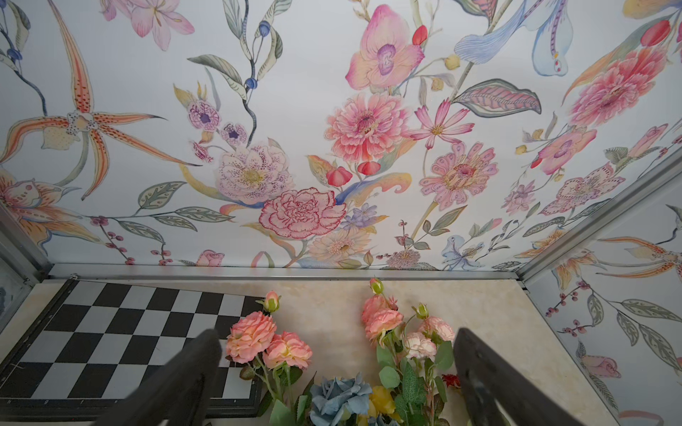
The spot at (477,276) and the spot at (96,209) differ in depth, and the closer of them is the spot at (96,209).
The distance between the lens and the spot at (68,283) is 36.7 centimeters.
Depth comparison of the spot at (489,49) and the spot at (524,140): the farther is the spot at (524,140).
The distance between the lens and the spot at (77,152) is 31.2 centimeters.
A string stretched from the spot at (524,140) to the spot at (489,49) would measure 18.8 centimeters.
